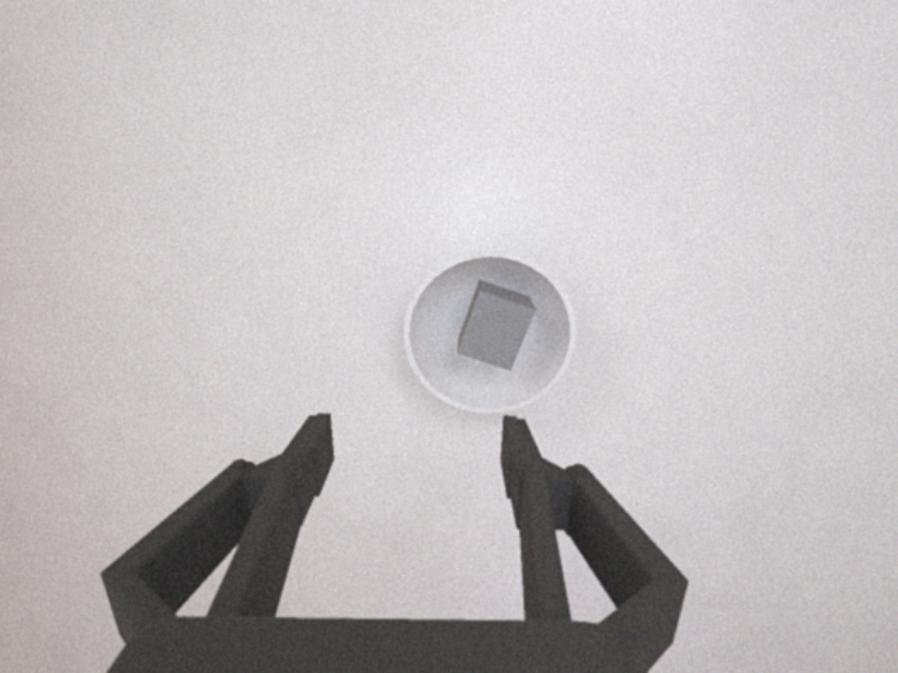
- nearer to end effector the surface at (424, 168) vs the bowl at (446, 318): the bowl
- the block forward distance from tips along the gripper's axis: 6 centimeters
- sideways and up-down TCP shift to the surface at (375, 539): 4 centimeters left and 15 centimeters down
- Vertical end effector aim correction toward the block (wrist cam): up
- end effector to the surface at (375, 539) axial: 10 centimeters
